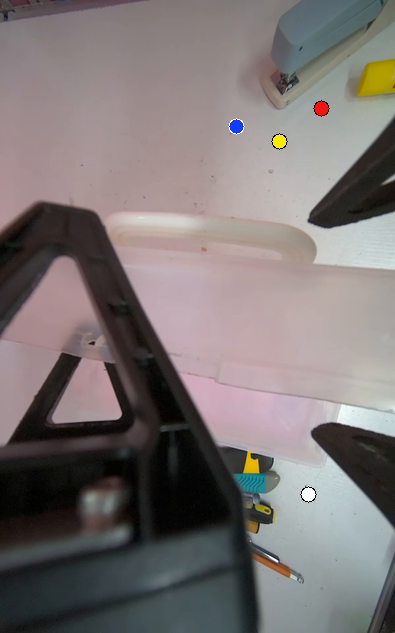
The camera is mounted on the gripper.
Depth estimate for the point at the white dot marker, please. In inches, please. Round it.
13 inches.

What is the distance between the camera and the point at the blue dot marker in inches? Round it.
12 inches.

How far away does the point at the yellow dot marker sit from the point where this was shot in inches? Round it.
11 inches.

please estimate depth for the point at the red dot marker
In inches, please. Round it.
11 inches.

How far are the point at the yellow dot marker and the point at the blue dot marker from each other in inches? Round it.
2 inches.

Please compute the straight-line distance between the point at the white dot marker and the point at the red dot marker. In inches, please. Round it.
21 inches.

